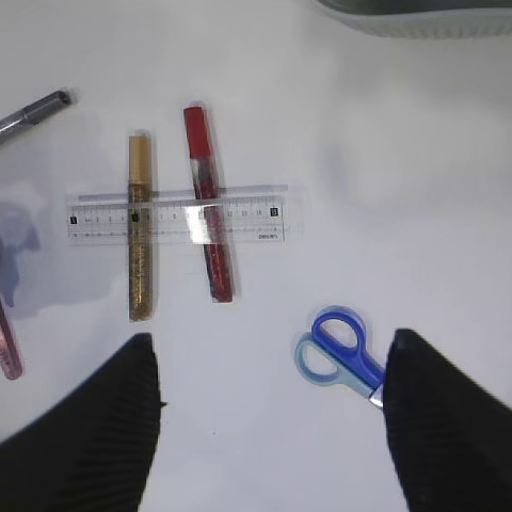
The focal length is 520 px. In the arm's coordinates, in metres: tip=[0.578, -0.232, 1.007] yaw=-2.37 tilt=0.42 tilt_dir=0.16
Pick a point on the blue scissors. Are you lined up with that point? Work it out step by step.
Blue scissors: at (357, 372)
Spot straight below the gripper: (382, 216)
Gap right in the picture ≈ -0.010 m
Gap up in the picture ≈ -0.098 m
Picture right, in the arm's axes = (cos(yaw), sin(yaw)) = (cos(-2.37), sin(-2.37)) = (-0.717, -0.697)
Picture up, in the arm's axes = (-sin(yaw), cos(yaw)) = (0.697, -0.717)
Move = gap right × picture right + gap up × picture up = -0.010 × (-0.717, -0.697) + (-0.098) × (0.697, -0.717) = (-0.061, 0.077) m
New position = tip + move = (0.578, -0.232) + (-0.061, 0.077) = (0.517, -0.155) m
Length of the move = √((-0.061)² + 0.077²) = 0.098 m
Lined up (within 0.02 m)? 0.098 ≥ 0.02, so no
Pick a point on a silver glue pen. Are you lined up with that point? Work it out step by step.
Silver glue pen: at (13, 125)
Spot straight below the gripper: (382, 216)
Gap right in the picture ≈ -0.269 m
Gap up in the picture ≈ 0.055 m
Picture right, in the arm's axes = (cos(yaw), sin(yaw)) = (cos(-2.37), sin(-2.37)) = (-0.717, -0.697)
Picture up, in the arm's axes = (-sin(yaw), cos(yaw)) = (0.697, -0.717)
Move = gap right × picture right + gap up × picture up = -0.269 × (-0.717, -0.697) + 0.055 × (0.697, -0.717) = (0.231, 0.148) m
New position = tip + move = (0.578, -0.232) + (0.231, 0.148) = (0.809, -0.084) m
Length of the move = √(0.231² + 0.148²) = 0.274 m
Lined up (within 0.02 m)? 0.274 ≥ 0.02, so no
